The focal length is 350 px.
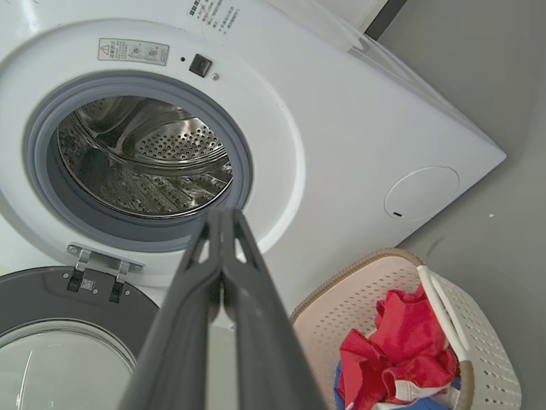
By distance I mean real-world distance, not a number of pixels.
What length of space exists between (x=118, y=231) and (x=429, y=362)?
0.52 metres

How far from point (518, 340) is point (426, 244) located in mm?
201

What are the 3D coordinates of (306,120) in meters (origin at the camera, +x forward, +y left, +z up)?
(0.467, -0.041, 0.110)

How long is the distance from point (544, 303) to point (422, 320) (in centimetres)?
15.6

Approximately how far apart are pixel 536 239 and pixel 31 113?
708mm

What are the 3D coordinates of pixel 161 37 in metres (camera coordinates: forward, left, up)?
(0.383, 0.128, 0.193)

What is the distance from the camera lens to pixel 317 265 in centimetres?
68.3

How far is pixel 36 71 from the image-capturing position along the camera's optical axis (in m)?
0.38

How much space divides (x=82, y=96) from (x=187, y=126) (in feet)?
1.56

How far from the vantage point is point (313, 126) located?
0.47 m

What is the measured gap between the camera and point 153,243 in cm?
62.5

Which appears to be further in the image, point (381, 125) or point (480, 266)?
point (480, 266)

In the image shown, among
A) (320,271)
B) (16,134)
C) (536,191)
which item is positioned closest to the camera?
(16,134)

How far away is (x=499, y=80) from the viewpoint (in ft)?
2.17

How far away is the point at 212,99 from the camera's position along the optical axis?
0.45 meters

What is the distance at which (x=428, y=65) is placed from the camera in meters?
0.81

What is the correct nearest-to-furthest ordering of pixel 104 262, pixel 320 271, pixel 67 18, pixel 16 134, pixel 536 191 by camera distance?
1. pixel 67 18
2. pixel 16 134
3. pixel 536 191
4. pixel 104 262
5. pixel 320 271

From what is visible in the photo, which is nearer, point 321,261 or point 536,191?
point 536,191

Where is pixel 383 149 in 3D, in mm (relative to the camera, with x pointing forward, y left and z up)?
(520, -151, 78)

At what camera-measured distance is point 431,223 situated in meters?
0.67

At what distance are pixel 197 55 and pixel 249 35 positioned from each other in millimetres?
69

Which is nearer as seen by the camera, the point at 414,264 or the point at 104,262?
the point at 414,264

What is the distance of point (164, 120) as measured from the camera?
86.0 centimetres
